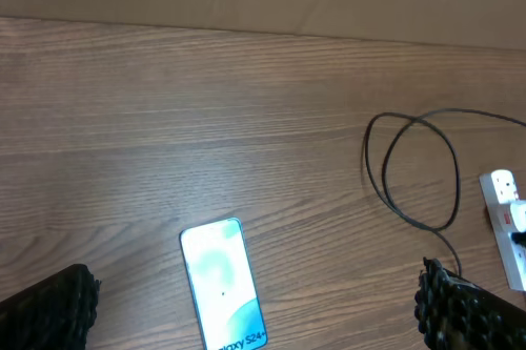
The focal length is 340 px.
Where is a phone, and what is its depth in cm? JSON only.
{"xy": [211, 241], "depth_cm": 41.4}
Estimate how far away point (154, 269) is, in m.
0.394
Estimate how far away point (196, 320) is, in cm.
39.8
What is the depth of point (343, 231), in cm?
49.4
